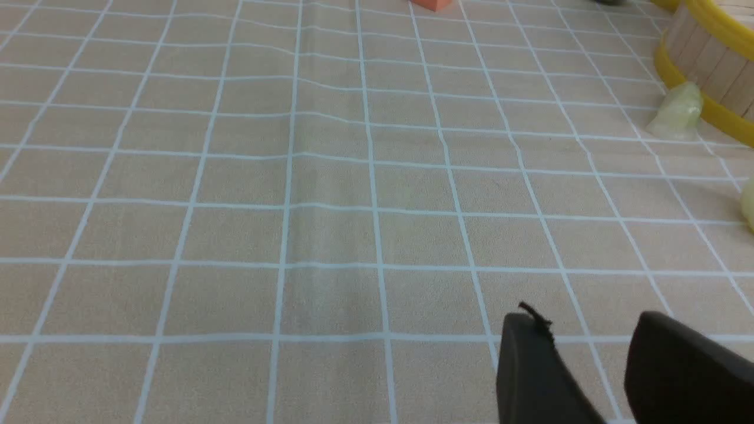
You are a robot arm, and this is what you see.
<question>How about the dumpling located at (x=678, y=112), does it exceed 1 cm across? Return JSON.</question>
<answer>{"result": true}</answer>
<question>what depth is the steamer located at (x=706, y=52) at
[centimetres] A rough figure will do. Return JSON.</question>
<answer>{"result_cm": 39}</answer>
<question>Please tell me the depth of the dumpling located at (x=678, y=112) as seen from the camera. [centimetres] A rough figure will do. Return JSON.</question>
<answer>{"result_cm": 38}</answer>
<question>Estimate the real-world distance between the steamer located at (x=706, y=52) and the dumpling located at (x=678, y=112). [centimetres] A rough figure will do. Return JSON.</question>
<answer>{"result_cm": 5}</answer>
